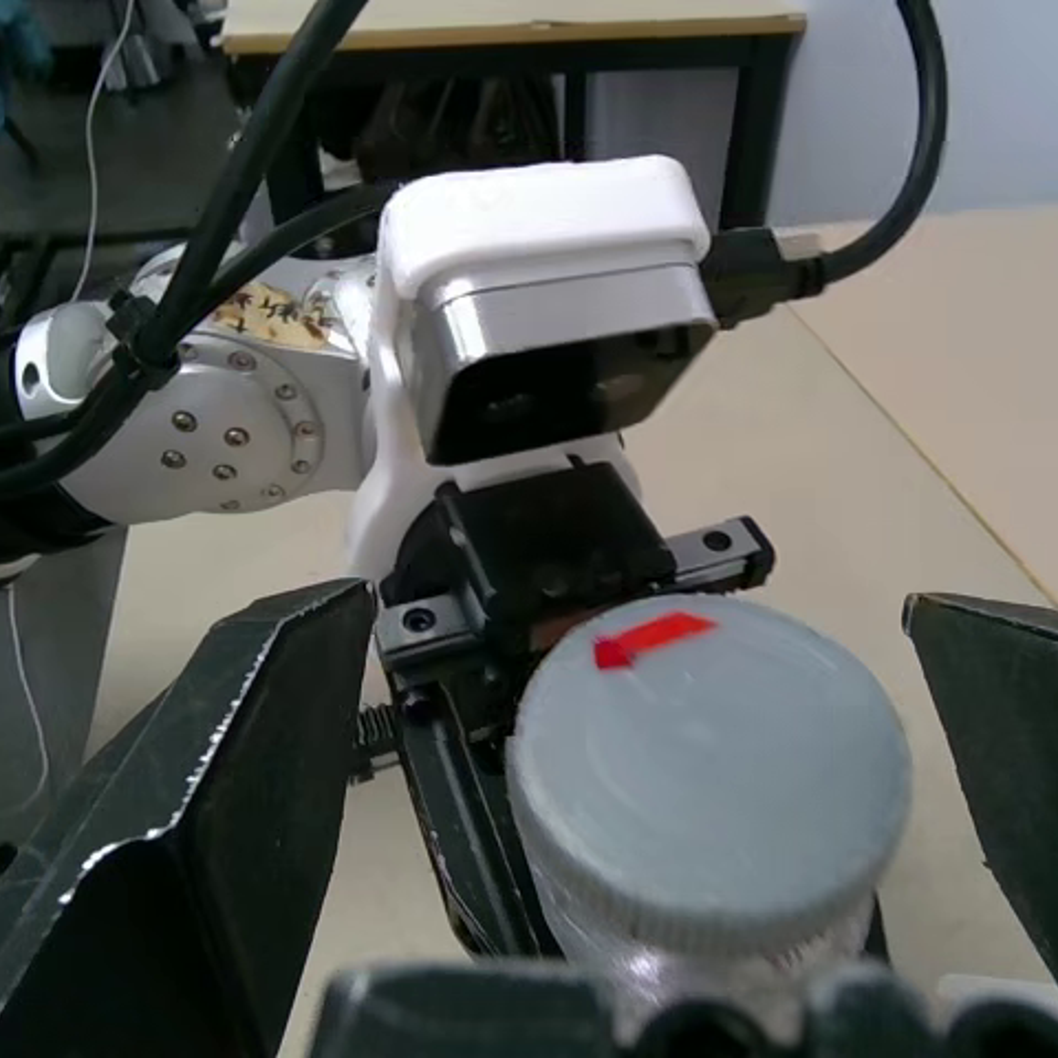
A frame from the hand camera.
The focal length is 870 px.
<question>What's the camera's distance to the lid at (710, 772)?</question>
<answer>9.1 centimeters or so.</answer>
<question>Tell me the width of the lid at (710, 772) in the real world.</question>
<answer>About 4.3 centimeters.</answer>
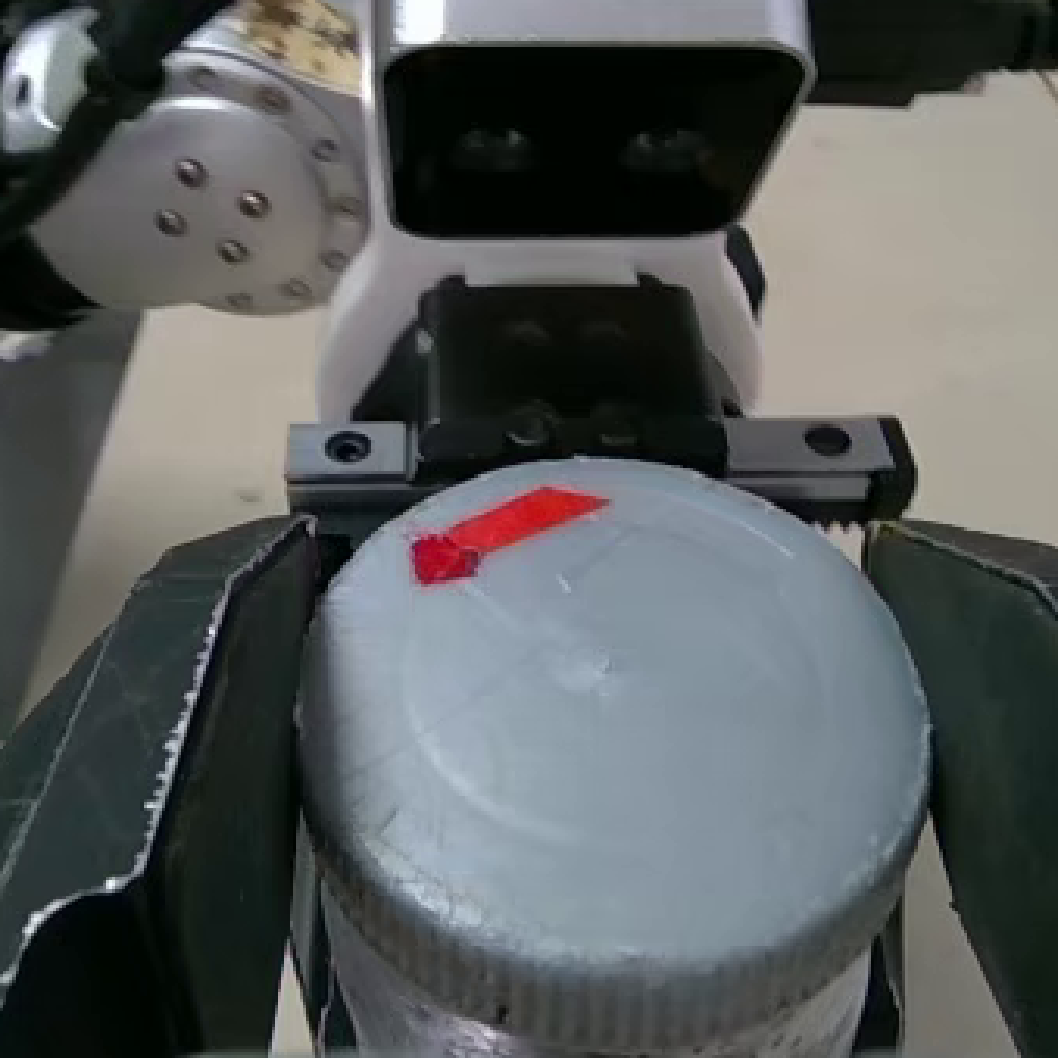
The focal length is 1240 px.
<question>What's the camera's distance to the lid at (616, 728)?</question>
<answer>8.5 centimeters or so.</answer>
